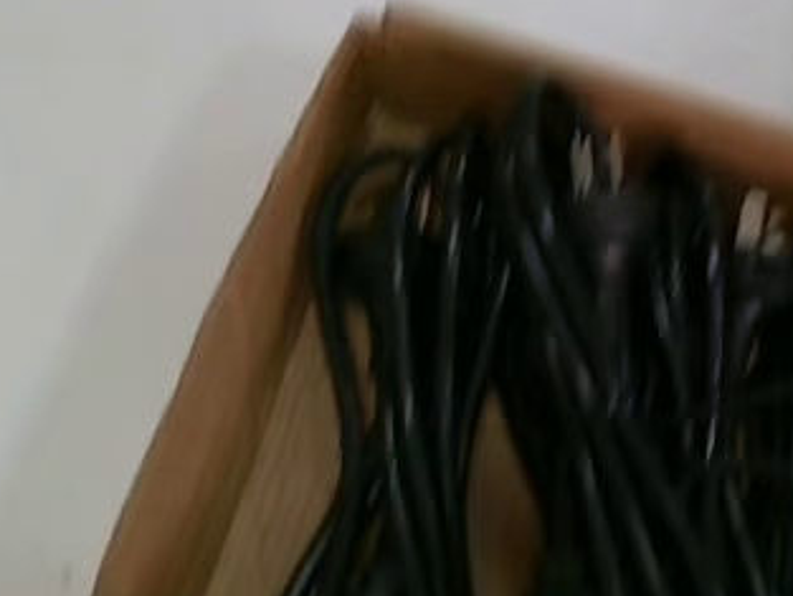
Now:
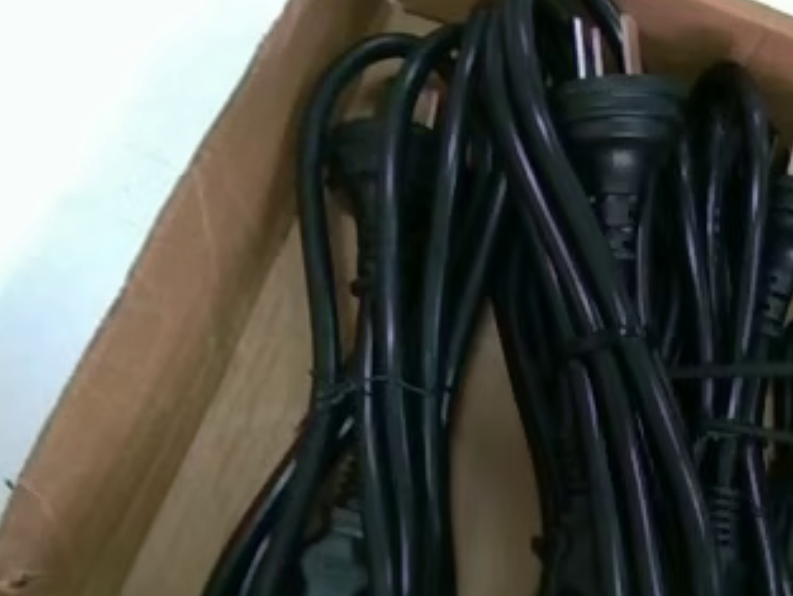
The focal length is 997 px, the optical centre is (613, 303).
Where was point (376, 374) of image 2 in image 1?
[400, 445]
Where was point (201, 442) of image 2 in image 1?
[238, 522]
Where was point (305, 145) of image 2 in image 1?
[316, 249]
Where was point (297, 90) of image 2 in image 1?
[305, 200]
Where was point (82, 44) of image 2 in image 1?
[96, 171]
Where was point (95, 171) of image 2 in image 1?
[118, 285]
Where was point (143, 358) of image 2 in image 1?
[194, 450]
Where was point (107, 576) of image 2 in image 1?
out of view
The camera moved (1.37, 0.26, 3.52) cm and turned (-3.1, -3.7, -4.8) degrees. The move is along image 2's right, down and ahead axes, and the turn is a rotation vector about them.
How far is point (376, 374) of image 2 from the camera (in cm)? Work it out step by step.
Match in image 1: (400, 445)
Lens distortion: small
With the camera's turn undone = (400, 445) rotated by (3.1, 3.7, 4.8) degrees = (459, 374)
Parallax in x = 459 - 376 = 83 px
Pixels from centre = 459 - 613 = -154 px
Depth = (focal length * move right - pixels from centre * move ahead) / parallax = (997 * 1.37 - (-154) * 3.52) / 83 = (1365.89 - (-542.08)) / 83 = 1907.97 / 83 = 23.0 cm
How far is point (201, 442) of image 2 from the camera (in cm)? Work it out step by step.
Match in image 1: (238, 522)
Lens distortion: small
With the camera's turn undone = (238, 522) rotated by (3.1, 3.7, 4.8) degrees = (299, 434)
Parallax in x = 299 - 201 = 98 px
Pixels from centre = 299 - 613 = -314 px
Depth = (focal length * move right - pixels from centre * move ahead) / parallax = (997 * 1.37 - (-314) * 3.52) / 98 = (1365.89 - (-1105.28)) / 98 = 2471.17 / 98 = 25.2 cm
